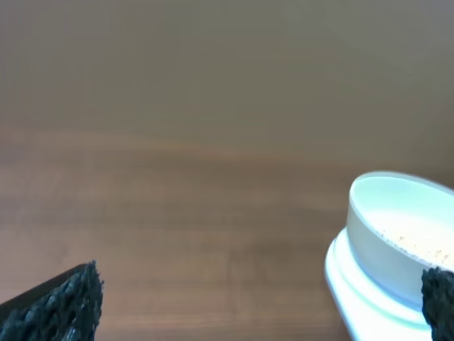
The bowl seen at column 430, row 240 — how far ahead of the fingertips along the approach axis?
25.5 cm
left or right of the jaws: the bowl seen at column 430, row 240
right
